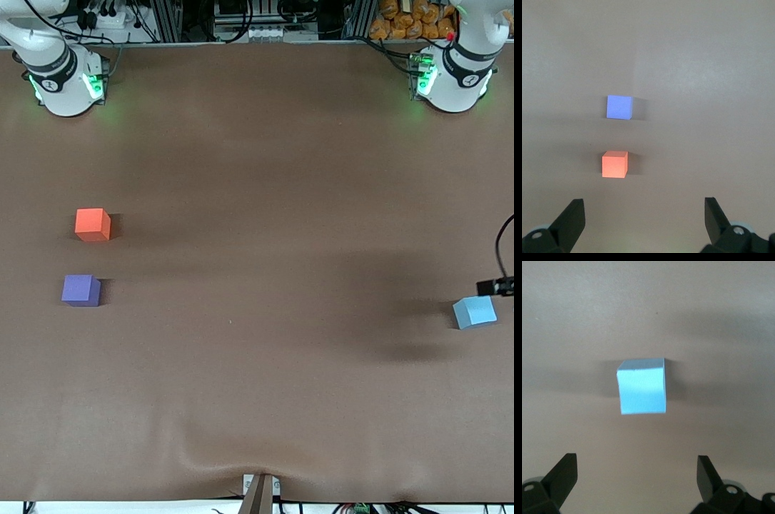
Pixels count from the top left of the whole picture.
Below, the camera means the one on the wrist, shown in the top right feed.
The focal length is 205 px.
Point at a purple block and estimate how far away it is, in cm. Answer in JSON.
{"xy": [619, 107], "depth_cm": 52.8}
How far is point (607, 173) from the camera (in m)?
0.564
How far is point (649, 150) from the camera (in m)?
0.611
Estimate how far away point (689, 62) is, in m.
0.567
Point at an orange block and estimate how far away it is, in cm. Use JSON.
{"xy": [615, 164], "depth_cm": 56.0}
